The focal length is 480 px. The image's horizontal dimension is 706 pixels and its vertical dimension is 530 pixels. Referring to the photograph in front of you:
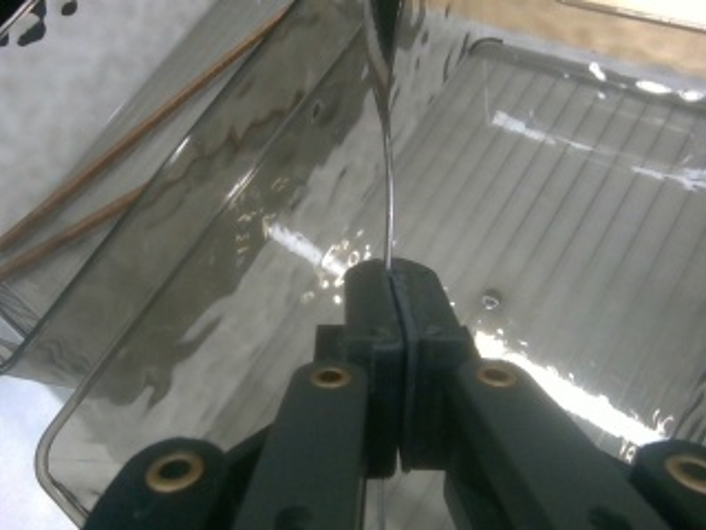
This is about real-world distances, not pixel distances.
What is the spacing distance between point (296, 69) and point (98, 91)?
6.62 inches

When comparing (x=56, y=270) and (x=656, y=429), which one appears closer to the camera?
(x=656, y=429)

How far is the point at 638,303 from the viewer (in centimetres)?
18.4

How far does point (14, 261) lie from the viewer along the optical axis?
268mm

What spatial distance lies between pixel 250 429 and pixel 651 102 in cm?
22.7

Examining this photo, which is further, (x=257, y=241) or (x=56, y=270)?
(x=56, y=270)

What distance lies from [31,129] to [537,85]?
27.5 centimetres

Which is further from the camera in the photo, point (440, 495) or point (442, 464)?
point (440, 495)

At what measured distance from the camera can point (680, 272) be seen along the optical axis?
0.185m

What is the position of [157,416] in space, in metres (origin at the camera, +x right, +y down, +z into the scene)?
(-0.072, 0.055, 0.174)

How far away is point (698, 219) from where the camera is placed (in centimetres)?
19.1

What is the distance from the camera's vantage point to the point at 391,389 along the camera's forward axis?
0.261 ft

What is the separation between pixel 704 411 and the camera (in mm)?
162

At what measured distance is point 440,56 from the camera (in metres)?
0.234

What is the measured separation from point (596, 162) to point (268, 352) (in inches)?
6.57

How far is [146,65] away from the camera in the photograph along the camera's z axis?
30.9cm

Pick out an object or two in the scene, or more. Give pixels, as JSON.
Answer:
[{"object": "spoon", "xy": [384, 133]}]

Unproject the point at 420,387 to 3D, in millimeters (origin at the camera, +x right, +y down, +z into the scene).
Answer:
(11, 20, 79)
